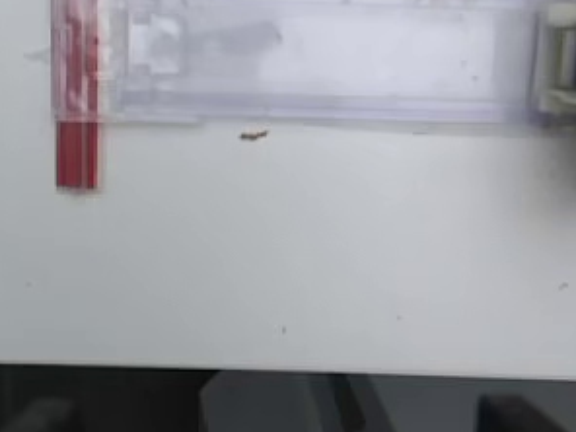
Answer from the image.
Question: Can you tell how far the spot at (549,106) is from the camera?
Answer: 241 mm, roughly.

Question: Say the depth of the spot at (536,34).
Answer: I'd estimate 244 mm.

Question: camera to the spot at (108,384) distance pls
Answer: That's 1008 mm.

Question: How much is the distance from the spot at (536,34) to the spot at (41,47)?
Answer: Roughly 124 mm in a straight line.

